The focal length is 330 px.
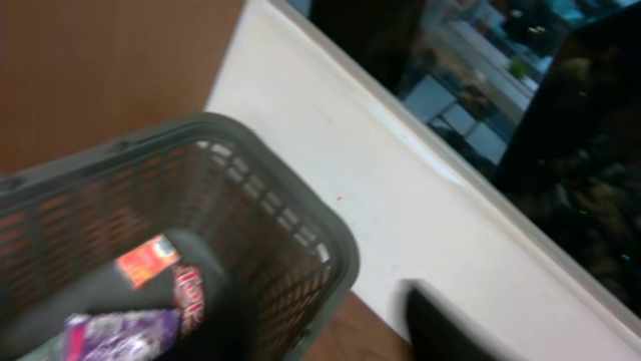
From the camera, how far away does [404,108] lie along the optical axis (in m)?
0.513

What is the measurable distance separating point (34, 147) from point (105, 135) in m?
0.093

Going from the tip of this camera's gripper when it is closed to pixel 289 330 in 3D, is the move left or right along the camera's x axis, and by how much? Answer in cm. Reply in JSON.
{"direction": "left", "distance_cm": 3.9}

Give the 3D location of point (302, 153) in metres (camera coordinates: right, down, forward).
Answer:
(-0.037, -0.052, 0.619)

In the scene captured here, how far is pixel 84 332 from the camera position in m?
0.382

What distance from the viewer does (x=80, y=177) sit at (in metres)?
0.336

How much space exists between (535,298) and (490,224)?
0.497 feet

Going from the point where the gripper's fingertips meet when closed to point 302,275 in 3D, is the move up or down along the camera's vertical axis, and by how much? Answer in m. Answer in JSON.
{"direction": "down", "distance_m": 0.102}

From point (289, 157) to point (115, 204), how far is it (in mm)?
314

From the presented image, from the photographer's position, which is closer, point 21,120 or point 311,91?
point 21,120

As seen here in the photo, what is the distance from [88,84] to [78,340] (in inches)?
12.62

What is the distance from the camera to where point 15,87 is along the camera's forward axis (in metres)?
0.366

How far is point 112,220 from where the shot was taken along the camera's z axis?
422 mm

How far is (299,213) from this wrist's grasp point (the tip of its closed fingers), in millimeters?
362

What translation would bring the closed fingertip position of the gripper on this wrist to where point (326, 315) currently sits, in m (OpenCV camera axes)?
(0.005, 0.118, 0.273)

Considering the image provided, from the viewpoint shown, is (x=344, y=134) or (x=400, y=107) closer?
(x=400, y=107)

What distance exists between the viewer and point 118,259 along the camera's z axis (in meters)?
0.499

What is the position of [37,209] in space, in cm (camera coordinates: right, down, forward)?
(-28.4, 2.8, 32.0)

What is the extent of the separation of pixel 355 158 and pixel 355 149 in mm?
17

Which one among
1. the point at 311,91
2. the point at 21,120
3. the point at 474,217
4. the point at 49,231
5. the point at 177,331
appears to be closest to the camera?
the point at 49,231

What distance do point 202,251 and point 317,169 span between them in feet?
0.839

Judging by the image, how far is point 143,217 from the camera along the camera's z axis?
47.4 cm

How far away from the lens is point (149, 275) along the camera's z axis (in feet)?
1.674

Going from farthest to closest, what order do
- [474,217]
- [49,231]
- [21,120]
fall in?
[474,217] → [21,120] → [49,231]

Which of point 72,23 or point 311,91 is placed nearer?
point 72,23

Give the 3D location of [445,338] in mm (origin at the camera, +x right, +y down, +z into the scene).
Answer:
(23, 30, 61)

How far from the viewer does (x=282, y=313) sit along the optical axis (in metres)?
0.470
